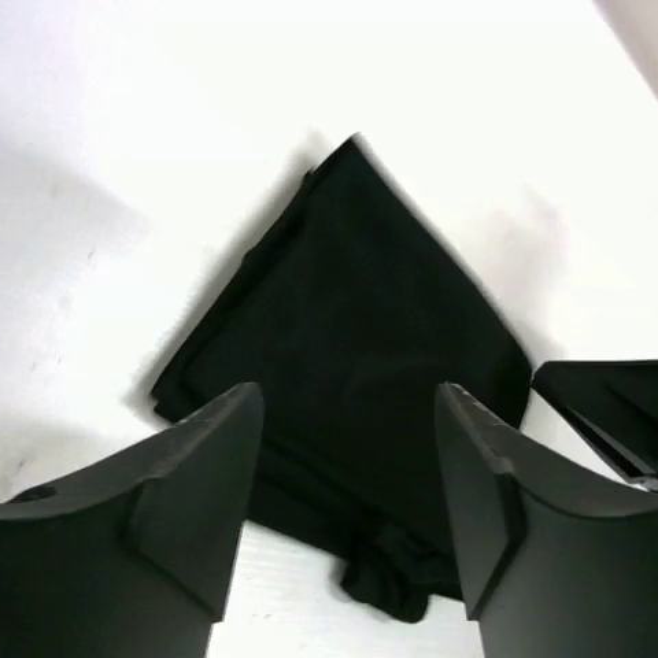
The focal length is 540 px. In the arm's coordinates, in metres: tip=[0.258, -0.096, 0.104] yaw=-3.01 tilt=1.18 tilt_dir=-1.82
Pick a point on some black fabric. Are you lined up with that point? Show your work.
Black fabric: at (350, 314)
Going straight down, the gripper lands at: (193, 405)
Error right in the image ~ 0.076 m
Error up in the image ~ 0.046 m
Image right, in the arm's axes = (cos(yaw), sin(yaw)) = (cos(-3.01), sin(-3.01)) = (-0.991, -0.131)
Image up, in the arm's axes = (-sin(yaw), cos(yaw)) = (0.131, -0.991)
Move = error right * image right + error up * image up = 0.076 * (-0.991, -0.131) + 0.046 * (0.131, -0.991) = (-0.069, -0.056) m
New position = tip + move = (0.258, -0.096) + (-0.069, -0.056) = (0.189, -0.152) m
Distance to move = sqrt((-0.069)**2 + (-0.056)**2) = 0.089 m
Lined up (within 0.02 m)? 0.089 >= 0.02, so no
